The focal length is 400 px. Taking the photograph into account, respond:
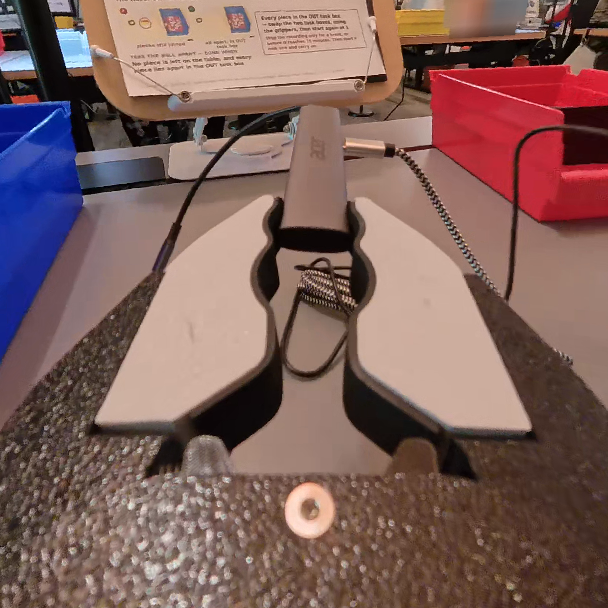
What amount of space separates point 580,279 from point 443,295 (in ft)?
0.90

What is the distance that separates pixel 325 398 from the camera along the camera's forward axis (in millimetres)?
221

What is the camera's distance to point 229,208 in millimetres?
405

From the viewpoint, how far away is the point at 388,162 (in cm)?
51.0

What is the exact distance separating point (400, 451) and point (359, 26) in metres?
0.50

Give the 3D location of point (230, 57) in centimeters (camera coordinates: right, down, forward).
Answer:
(-7.5, -25.5, 37.4)

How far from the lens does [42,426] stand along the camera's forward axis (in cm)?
6.7

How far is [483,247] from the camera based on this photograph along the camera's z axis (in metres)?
0.34

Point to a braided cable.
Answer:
[435,202]

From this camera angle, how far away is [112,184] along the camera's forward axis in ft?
1.51

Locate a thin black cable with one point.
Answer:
(192,197)

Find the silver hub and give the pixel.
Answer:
[312, 171]

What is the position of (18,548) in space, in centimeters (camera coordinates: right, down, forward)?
(-3.5, 2.9, 5.6)

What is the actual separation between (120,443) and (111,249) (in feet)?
1.05

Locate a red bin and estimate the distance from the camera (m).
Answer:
(508, 130), 0.367 m

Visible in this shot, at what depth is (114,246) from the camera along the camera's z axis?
0.35 m

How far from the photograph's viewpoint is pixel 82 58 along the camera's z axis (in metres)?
1.43
